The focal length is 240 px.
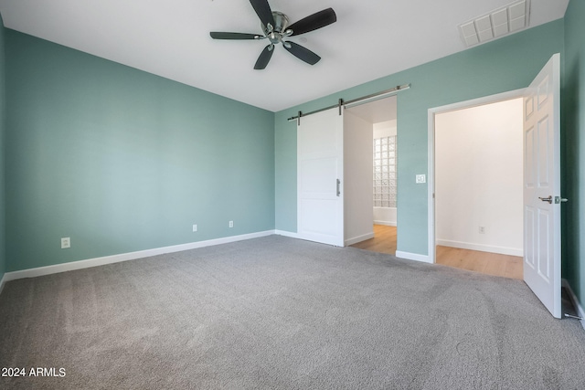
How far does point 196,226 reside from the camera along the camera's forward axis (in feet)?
13.2

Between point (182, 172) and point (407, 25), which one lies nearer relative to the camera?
point (407, 25)

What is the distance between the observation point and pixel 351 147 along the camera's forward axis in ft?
14.4

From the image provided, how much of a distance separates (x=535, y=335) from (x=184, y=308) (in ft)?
8.32

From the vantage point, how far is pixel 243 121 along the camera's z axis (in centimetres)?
470

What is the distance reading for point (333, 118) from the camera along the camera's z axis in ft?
13.9

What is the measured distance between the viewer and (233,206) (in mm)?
4527

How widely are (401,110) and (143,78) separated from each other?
12.5ft

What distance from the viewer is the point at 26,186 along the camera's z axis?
2.62m

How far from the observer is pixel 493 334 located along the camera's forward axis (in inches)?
61.9

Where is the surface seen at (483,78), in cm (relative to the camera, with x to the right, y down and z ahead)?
(225, -138, 278)

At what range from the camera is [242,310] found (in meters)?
1.90

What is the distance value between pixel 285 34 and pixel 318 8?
0.37 m

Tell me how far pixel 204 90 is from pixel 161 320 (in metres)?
3.65

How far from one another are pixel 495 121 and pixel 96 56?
582cm

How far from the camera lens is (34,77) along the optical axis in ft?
8.77

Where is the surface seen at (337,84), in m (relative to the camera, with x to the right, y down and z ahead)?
(0.75, -1.82, 3.87)

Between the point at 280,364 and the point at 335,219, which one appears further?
the point at 335,219

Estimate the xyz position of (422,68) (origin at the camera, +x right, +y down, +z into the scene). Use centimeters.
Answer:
(179, -174, 322)

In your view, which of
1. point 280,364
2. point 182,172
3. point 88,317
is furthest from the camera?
point 182,172

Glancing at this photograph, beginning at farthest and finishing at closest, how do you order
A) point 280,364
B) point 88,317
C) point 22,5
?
point 22,5, point 88,317, point 280,364

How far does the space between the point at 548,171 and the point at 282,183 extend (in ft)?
13.0

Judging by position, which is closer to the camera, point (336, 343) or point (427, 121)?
point (336, 343)
